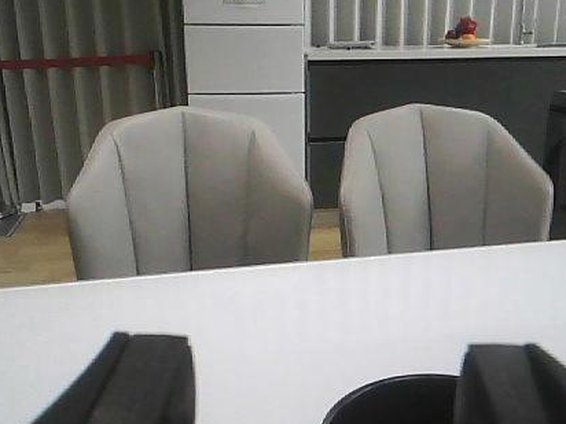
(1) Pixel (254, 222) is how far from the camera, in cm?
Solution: 139.1 centimetres.
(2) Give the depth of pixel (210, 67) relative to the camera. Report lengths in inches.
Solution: 121.4 inches.
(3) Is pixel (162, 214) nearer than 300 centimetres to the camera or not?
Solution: Yep.
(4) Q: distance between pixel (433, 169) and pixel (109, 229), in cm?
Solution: 68.9 centimetres.
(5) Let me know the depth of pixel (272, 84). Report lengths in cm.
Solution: 308.5 centimetres.
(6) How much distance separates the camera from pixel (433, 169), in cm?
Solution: 146.0 centimetres.
